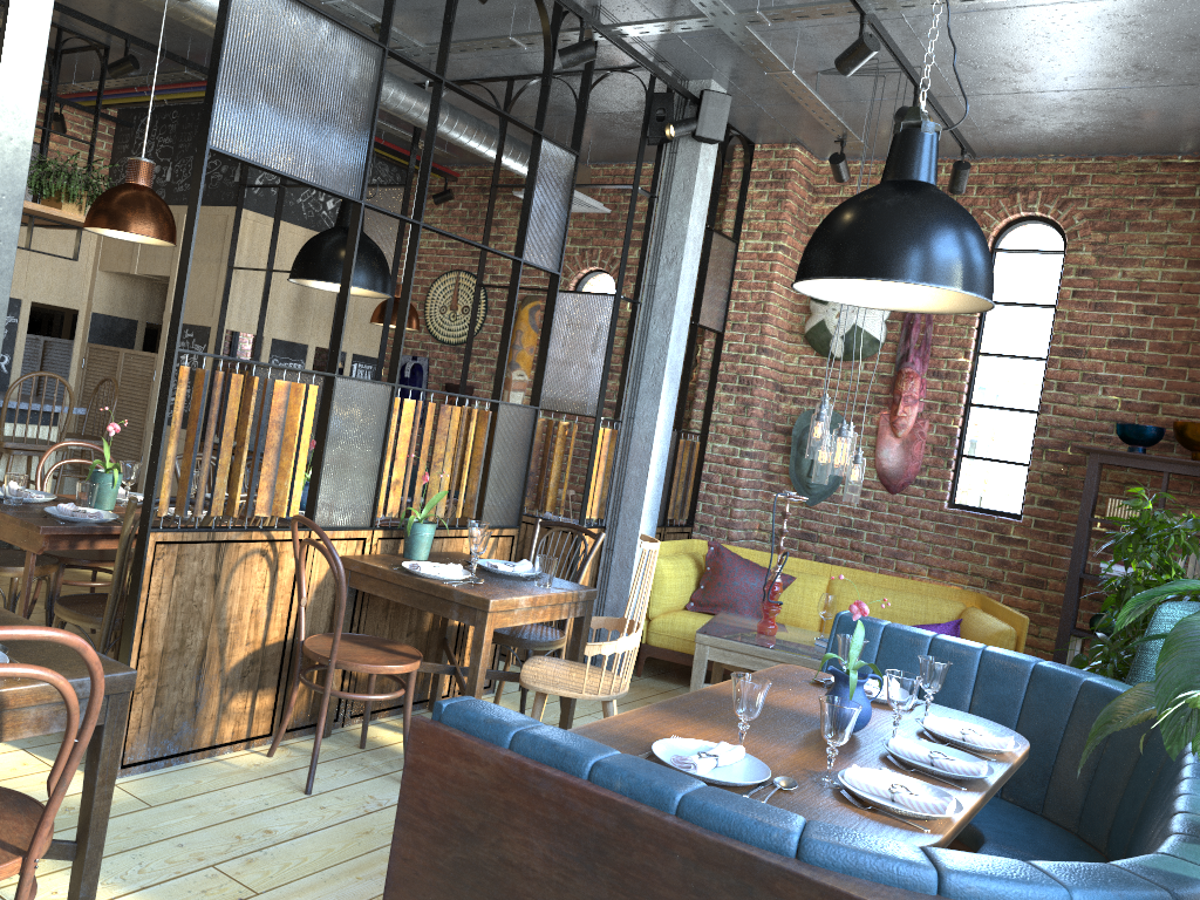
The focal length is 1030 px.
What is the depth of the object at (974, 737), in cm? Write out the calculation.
Edge pixels: (923, 727), (1016, 743)
Real size ≈ 27.4 cm
Apparent size = √((1016 − 923)² + (743 − 727)²) = 94 px
Distance = focal length × real size ÷ apparent size = 1030 × 27.4 ÷ 94 = 300.2 cm
